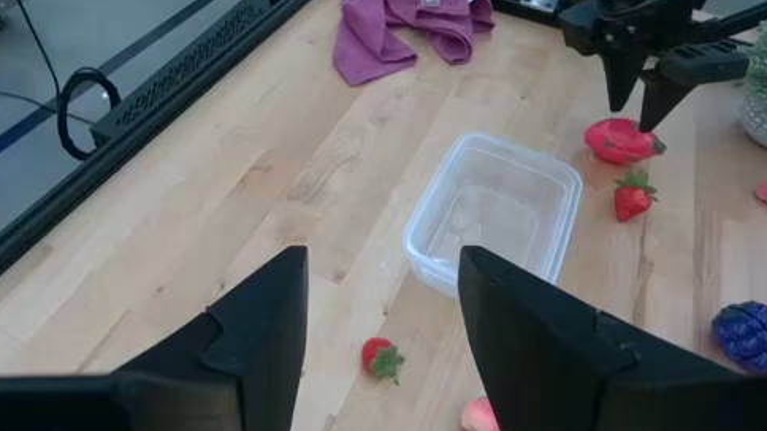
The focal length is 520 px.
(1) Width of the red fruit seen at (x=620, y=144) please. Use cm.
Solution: Best guess: 4.7 cm.
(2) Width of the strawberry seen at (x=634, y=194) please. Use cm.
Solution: Best guess: 3.5 cm.
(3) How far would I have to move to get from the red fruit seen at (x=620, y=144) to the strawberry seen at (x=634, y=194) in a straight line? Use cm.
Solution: Estimated: 6.7 cm.
